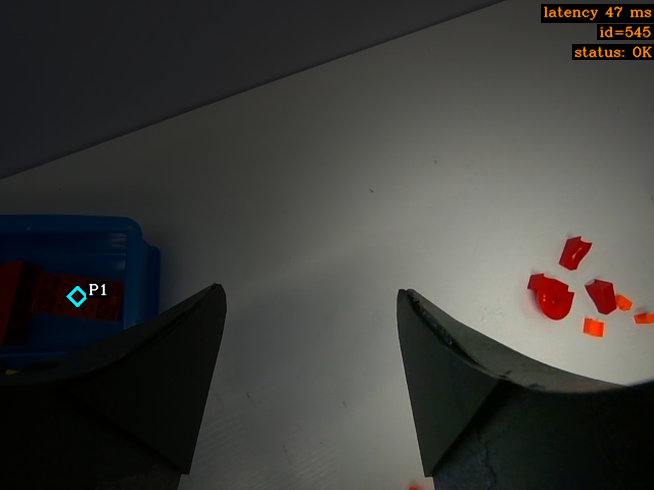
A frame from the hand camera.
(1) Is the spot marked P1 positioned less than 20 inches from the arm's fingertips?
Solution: Yep
